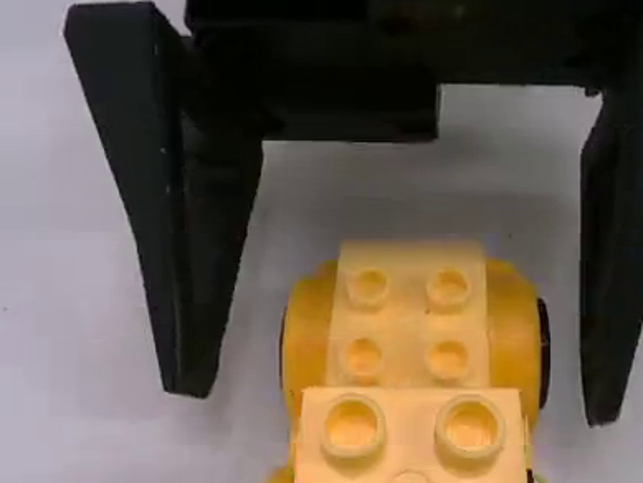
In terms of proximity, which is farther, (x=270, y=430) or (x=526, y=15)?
(x=270, y=430)

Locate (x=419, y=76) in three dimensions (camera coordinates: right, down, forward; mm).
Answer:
(25, -41, 163)

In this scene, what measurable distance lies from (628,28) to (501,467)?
0.087 m

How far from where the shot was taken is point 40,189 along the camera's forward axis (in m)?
0.224

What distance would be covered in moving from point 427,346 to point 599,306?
0.036m

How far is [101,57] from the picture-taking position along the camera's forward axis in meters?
0.132

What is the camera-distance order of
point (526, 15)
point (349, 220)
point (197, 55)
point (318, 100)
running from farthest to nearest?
1. point (349, 220)
2. point (318, 100)
3. point (197, 55)
4. point (526, 15)

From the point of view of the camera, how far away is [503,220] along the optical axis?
19.1 cm

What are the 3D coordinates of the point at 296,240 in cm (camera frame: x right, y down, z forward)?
(-0.7, 0.0, 19.6)

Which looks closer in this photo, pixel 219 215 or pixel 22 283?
pixel 219 215

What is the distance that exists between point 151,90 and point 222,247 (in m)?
0.043

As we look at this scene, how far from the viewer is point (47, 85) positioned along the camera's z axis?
0.843ft

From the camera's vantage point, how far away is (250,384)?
16.9 cm

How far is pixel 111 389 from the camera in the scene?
0.174 m

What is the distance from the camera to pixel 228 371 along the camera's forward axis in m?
0.172

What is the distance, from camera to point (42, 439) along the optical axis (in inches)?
6.63

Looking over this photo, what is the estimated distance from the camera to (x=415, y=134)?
178mm

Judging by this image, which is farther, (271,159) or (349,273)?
(271,159)

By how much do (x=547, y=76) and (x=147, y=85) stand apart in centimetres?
8.8

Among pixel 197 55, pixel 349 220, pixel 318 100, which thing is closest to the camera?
pixel 197 55

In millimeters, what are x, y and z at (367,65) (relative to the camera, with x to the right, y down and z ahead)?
(12, -43, 163)

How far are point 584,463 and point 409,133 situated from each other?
0.097 metres

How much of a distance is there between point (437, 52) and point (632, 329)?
7.2 cm
